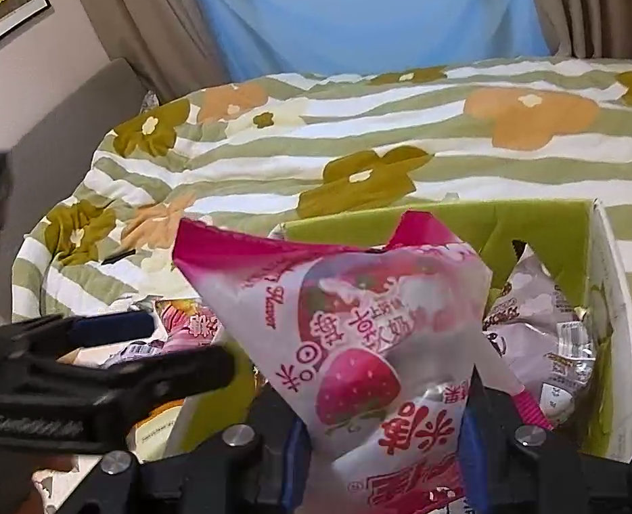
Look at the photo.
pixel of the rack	not in frame
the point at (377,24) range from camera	132 cm
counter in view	no
